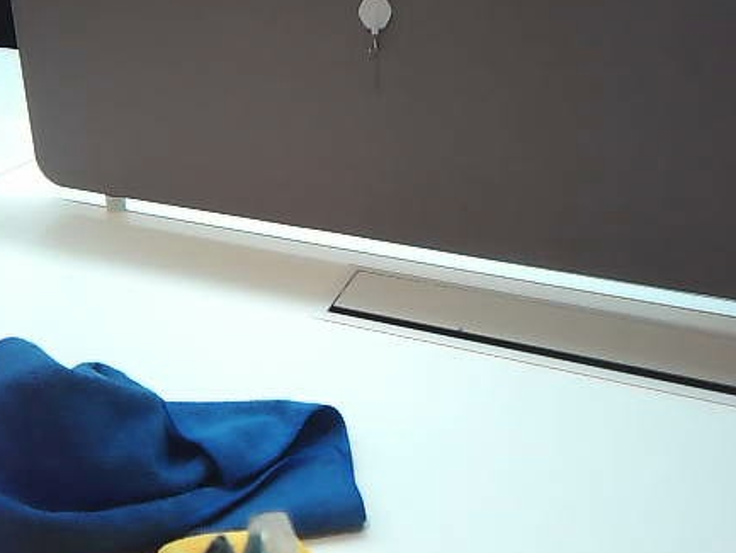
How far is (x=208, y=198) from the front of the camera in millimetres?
852

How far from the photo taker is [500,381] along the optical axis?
62.9 centimetres

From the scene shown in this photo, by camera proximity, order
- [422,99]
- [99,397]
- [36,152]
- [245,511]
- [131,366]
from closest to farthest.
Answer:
[99,397], [245,511], [131,366], [422,99], [36,152]

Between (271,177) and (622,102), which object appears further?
(271,177)

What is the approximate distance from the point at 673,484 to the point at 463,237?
1.056ft

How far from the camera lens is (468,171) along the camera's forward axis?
0.749 metres

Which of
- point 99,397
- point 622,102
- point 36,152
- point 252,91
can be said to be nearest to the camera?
point 99,397

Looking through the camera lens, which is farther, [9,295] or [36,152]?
[36,152]

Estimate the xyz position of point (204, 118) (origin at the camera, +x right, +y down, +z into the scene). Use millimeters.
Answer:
(-173, -168, 807)

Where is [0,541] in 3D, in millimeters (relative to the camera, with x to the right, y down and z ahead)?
(-191, 138, 397)

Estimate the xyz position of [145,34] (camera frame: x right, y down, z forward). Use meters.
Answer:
(-0.231, -0.251, 0.784)

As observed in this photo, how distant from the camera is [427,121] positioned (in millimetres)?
739

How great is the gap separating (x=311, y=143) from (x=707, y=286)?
1.303 ft

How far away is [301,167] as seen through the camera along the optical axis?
0.800 meters

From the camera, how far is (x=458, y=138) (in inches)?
29.00

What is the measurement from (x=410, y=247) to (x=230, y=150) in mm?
222

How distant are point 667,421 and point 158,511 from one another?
1.234 feet

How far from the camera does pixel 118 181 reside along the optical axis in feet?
2.882

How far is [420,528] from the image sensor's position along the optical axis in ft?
1.581

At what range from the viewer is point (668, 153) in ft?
2.259

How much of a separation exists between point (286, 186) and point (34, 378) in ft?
1.431

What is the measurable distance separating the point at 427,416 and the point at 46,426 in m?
0.277
